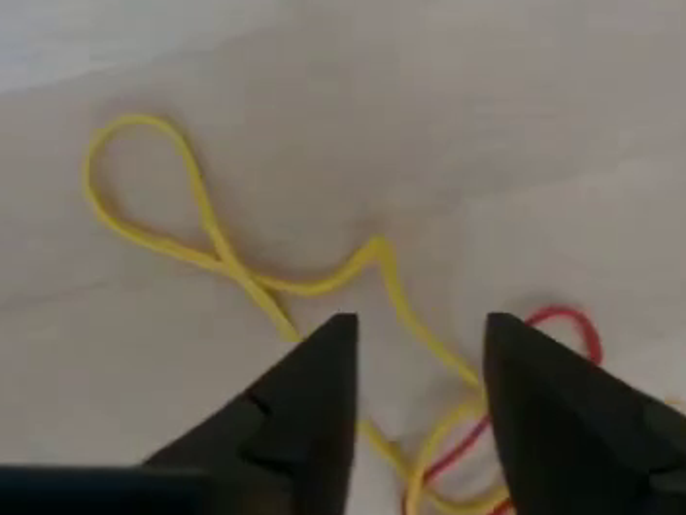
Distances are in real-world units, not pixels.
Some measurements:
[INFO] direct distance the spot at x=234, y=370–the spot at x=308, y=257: 34 mm
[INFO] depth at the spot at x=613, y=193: 155 mm
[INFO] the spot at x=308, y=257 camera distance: 151 mm
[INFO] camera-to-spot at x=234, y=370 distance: 158 mm
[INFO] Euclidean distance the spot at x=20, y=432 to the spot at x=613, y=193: 158 mm
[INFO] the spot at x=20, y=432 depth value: 156 mm
